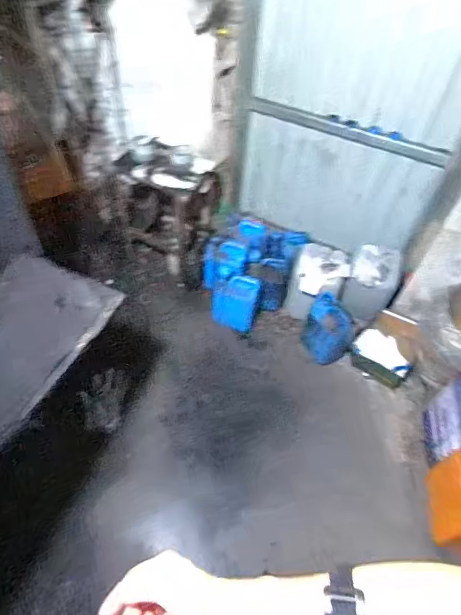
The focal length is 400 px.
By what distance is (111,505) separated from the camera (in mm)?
1340

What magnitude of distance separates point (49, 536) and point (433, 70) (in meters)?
1.965

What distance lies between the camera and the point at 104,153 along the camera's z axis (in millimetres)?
1929

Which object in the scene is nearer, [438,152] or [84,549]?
[84,549]

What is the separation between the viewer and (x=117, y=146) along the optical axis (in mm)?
1901

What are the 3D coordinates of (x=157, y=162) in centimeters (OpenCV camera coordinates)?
(-29.2, -58.0, 154.8)

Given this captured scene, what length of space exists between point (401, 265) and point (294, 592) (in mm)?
1554

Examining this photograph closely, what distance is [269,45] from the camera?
1.460 meters

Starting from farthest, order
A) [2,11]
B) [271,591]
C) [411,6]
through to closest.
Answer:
1. [2,11]
2. [411,6]
3. [271,591]

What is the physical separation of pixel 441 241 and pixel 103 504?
1580 mm

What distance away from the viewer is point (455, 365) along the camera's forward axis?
1.450m

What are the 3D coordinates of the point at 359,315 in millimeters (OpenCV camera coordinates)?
(543, 30, 1679)

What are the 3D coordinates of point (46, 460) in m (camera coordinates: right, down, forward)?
(-0.623, 0.518, 1.352)

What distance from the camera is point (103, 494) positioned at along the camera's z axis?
136.3 centimetres

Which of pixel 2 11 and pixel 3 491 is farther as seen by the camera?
pixel 2 11

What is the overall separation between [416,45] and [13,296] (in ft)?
4.762

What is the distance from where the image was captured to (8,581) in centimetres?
116.9

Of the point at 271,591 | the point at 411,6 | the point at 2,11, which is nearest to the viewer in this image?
the point at 271,591

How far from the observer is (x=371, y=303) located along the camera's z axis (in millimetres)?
1687

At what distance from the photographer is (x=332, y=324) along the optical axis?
1.552 meters

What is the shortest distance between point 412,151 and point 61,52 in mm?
1451

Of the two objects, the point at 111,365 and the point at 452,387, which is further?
the point at 111,365

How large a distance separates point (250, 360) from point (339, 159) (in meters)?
0.926
